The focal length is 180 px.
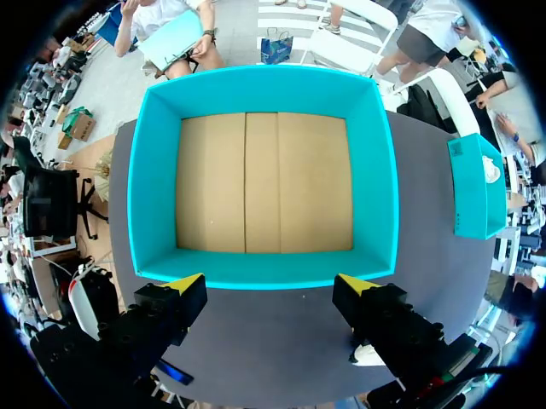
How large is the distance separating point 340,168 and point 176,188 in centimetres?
33.5

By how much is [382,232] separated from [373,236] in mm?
31

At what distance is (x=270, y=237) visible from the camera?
33.2 cm

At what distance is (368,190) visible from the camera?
271 mm

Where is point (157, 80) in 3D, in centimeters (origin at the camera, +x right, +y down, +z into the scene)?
(-107.6, -121.3, 112.0)

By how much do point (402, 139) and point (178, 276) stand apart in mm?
538

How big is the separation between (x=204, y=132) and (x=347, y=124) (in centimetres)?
29.9

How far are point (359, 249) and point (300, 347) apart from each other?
0.915 feet

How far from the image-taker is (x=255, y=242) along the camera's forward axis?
0.332m

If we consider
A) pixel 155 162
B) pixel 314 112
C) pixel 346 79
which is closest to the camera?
pixel 346 79

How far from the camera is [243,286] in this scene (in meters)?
0.200

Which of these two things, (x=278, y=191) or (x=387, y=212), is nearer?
(x=387, y=212)

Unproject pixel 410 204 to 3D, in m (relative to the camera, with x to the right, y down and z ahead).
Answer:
(0.336, -0.009, 0.341)

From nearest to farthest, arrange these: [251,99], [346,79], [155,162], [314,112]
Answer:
[346,79] → [155,162] → [251,99] → [314,112]

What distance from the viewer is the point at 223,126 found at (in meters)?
0.329

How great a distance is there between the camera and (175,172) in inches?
12.97

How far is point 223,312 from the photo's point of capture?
33.8 cm

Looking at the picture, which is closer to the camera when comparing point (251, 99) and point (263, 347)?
point (251, 99)

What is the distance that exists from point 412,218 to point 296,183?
0.305 metres

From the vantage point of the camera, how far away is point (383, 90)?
3.076ft

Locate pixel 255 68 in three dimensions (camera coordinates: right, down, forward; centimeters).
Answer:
(-2.2, -19.7, 19.7)

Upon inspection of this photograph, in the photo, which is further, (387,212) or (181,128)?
(181,128)

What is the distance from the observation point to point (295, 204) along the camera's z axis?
333mm
